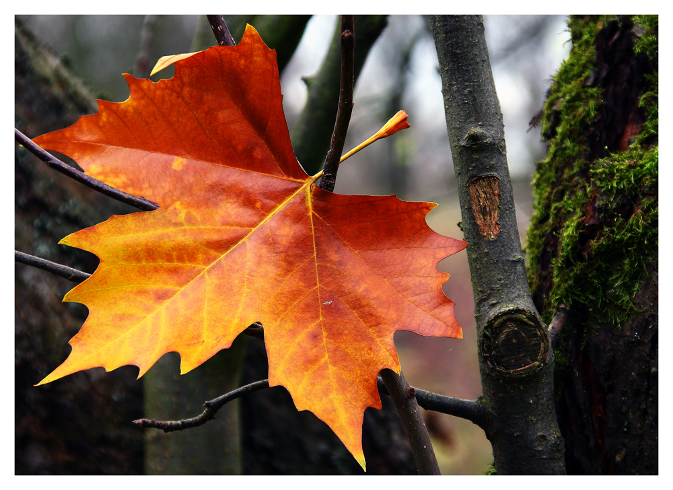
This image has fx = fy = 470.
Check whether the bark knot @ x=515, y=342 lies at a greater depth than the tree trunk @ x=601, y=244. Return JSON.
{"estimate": false}
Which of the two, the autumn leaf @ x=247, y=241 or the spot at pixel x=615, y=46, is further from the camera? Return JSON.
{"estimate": "spot at pixel x=615, y=46"}
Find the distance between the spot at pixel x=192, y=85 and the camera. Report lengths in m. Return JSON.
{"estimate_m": 0.192}
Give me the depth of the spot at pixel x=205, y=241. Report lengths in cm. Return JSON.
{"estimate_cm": 19.4}
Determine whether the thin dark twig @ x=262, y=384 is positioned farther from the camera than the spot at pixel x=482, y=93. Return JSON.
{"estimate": false}
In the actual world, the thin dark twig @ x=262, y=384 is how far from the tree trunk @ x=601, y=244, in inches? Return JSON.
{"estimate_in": 8.0}
